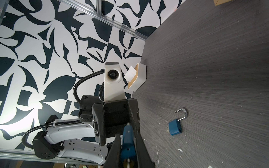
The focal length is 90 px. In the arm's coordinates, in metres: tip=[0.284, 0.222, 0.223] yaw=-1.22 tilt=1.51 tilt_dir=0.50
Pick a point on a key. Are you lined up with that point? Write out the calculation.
Key: at (167, 129)
Going straight down, the gripper lands at: (255, 166)
Offset right in the image ~ -0.138 m
Offset up in the image ~ 0.126 m
Image right, in the arm's axes = (cos(yaw), sin(yaw)) = (cos(-1.22), sin(-1.22)) = (0.344, -0.939)
Image up, in the arm's axes = (-sin(yaw), cos(yaw)) = (0.939, 0.344)
Move = offset right * image right + offset up * image up = -0.138 * (0.344, -0.939) + 0.126 * (0.939, 0.344) = (0.071, 0.173) m
Target = tip + move = (0.284, 0.222) + (0.071, 0.173) = (0.355, 0.395) m
Length of the move = sqrt(0.071**2 + 0.173**2) = 0.187 m
Lined up (within 0.02 m)? 0.187 >= 0.02, so no
